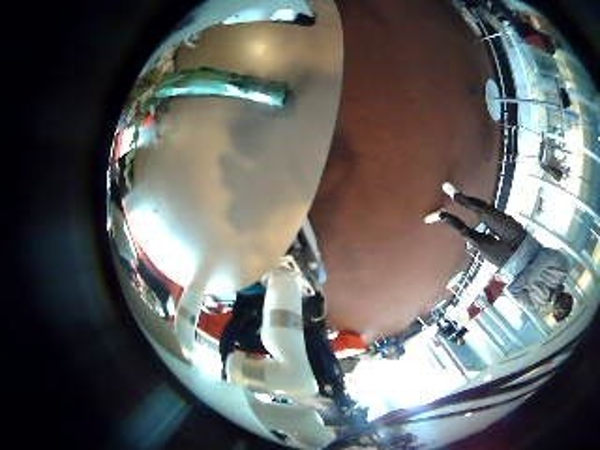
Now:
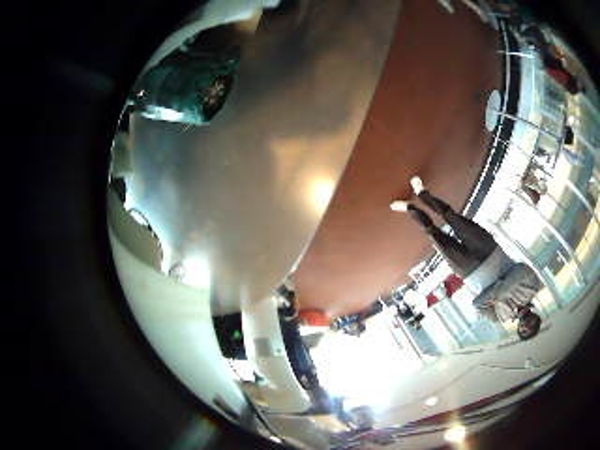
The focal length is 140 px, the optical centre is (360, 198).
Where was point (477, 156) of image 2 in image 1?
[492, 149]
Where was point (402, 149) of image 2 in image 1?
[415, 155]
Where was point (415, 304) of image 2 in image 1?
[457, 320]
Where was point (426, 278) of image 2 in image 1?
[466, 289]
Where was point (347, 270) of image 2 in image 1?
[381, 286]
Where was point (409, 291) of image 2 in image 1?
[450, 307]
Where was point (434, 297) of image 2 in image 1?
[475, 308]
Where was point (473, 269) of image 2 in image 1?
[506, 258]
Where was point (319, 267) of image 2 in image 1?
[352, 283]
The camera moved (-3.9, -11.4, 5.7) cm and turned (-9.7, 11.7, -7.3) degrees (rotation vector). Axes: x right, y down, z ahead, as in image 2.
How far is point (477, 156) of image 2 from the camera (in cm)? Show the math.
Match in image 1: (492, 149)
Lens distortion: too large to triangulate
Depth by eye ≈ 165.2 cm
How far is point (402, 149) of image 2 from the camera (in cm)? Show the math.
Match in image 1: (415, 155)
Lens distortion: small
Without the rotation = (415, 155) rotated by (9.7, -11.7, 7.3) degrees = (393, 137)
Disparity in y = 137 - 149 = -12 px
Pixels from centre = 137 - 198 = -61 px
Depth = (focal length × move down - pixels from centre × move ahead) / disparity = (140 × (-11.4) - (-61) × 5.7) / (-12) = (-1596 - (-347.7)) / (-12) = -1248.3 / (-12) = 104.0 cm
